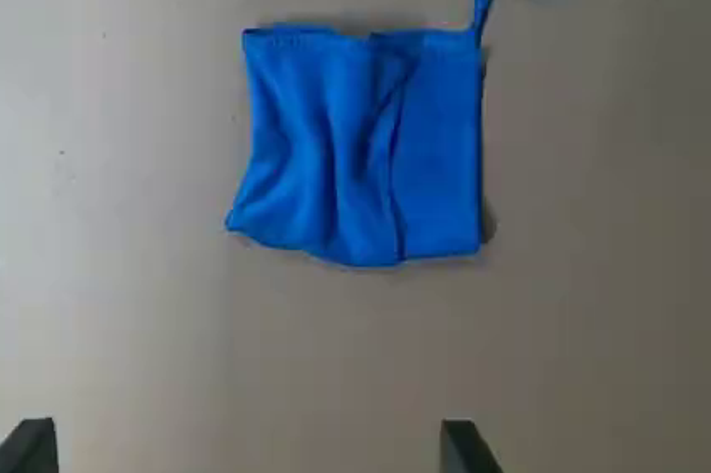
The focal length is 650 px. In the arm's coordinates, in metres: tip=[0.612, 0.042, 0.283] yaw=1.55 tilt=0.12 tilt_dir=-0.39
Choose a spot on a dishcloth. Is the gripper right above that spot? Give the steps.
Dishcloth: at (361, 141)
Spot straight below the gripper: (294, 191)
Error right in the picture ≈ 0.041 m
Error up in the picture ≈ 0.031 m
Picture right, in the arm's axes = (cos(yaw), sin(yaw)) = (cos(1.55), sin(1.55)) = (0.021, 1.000)
Picture up, in the arm's axes = (-sin(yaw), cos(yaw)) = (-1.000, 0.021)
Move = error right × picture right + error up × picture up = 0.041 × (0.021, 1.000) + 0.031 × (-1.000, 0.021) = (-0.030, 0.042) m
Goal = tip + move = (0.612, 0.042) + (-0.030, 0.042) = (0.582, 0.084) m
Length of the move = √((-0.030)² + 0.042²) = 0.052 m
Lined up (within 0.02 m)? 0.052 ≥ 0.02, so no
